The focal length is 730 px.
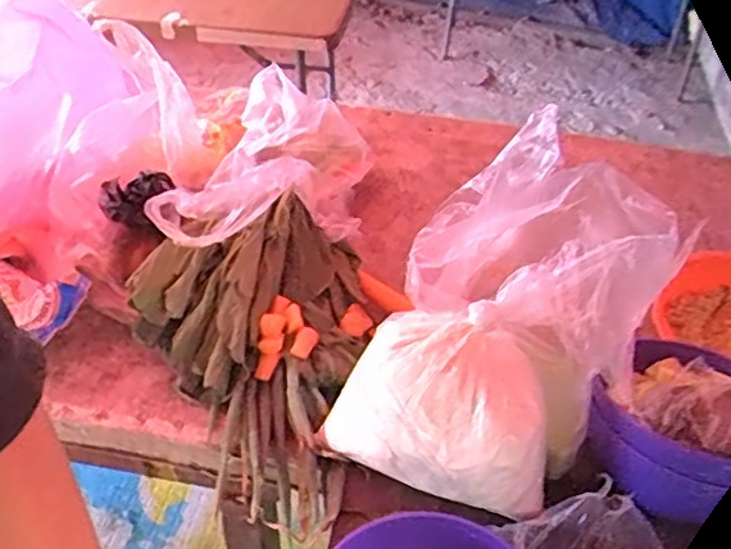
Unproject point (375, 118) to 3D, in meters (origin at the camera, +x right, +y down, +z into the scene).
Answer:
(0.013, -0.212, 0.992)

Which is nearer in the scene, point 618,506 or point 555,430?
point 618,506

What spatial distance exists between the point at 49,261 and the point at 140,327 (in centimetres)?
11.7

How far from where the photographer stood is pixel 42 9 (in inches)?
24.78

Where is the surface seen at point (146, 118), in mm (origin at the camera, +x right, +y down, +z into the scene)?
(-222, -159, 743)

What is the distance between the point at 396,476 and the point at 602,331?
0.635 feet

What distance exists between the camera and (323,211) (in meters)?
0.74

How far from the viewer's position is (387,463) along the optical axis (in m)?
0.55

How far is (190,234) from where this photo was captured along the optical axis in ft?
2.13

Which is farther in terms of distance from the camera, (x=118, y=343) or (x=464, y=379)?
(x=118, y=343)

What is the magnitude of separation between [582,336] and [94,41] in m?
0.52

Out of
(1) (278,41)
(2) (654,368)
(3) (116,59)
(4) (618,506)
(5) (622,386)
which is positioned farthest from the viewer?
(1) (278,41)

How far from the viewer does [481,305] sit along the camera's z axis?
0.53 meters

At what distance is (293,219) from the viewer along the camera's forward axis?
0.71m

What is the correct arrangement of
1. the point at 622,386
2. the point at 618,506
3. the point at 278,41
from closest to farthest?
the point at 618,506 → the point at 622,386 → the point at 278,41

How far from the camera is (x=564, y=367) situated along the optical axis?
0.57 meters

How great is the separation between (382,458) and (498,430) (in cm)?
9.2

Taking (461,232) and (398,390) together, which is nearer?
(398,390)

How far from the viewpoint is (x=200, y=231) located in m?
0.65

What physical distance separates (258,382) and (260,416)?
3.1 cm

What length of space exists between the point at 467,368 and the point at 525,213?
0.470ft

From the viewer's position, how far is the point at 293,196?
28.44 inches

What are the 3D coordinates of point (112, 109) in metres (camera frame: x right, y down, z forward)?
(-0.250, -0.163, 0.721)
